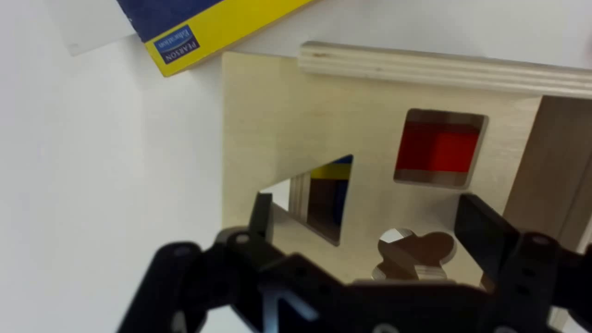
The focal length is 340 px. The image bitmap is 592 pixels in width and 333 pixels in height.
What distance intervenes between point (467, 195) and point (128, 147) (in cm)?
26.5

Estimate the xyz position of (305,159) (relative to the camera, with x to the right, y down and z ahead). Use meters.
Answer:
(0.003, -0.004, 0.154)

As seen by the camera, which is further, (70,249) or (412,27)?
(70,249)

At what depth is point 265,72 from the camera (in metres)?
0.14

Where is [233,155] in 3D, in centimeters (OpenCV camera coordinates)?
(-3.0, -0.6, 15.4)

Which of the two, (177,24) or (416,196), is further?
(177,24)

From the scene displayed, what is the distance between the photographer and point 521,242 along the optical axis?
11.3cm

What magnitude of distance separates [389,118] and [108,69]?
23.3cm

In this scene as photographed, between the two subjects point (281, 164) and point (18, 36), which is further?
point (18, 36)

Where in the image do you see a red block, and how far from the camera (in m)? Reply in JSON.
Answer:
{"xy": [439, 150], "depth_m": 0.166}

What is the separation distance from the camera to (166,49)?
0.22 meters

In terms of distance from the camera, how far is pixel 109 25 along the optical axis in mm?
223

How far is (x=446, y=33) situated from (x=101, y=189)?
31.7 centimetres

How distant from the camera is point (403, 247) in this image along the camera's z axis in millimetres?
174

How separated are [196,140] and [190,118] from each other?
0.063 ft

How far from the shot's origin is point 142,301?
0.09 m

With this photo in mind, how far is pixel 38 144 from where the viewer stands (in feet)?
0.96

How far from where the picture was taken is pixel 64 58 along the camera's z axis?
10.52 inches
